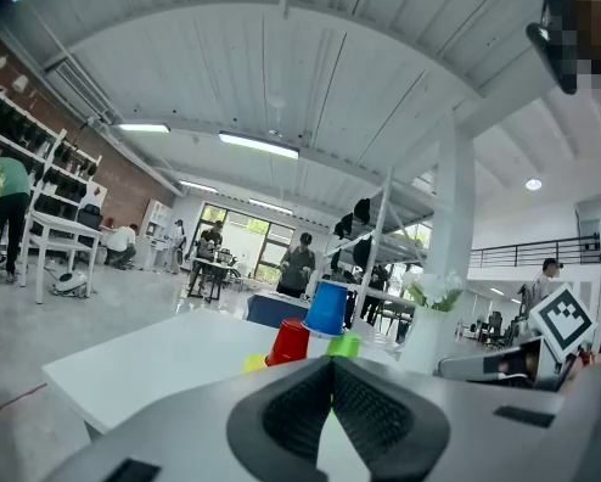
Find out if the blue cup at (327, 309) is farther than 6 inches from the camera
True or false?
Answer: true
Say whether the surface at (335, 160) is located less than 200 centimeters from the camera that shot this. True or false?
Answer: false
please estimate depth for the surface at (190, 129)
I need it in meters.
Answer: approx. 2.730 meters
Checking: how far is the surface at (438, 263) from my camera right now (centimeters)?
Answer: approx. 105.0 centimeters
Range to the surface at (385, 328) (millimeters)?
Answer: approx. 3304 millimeters
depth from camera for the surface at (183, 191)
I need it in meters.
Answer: approx. 5.155 meters
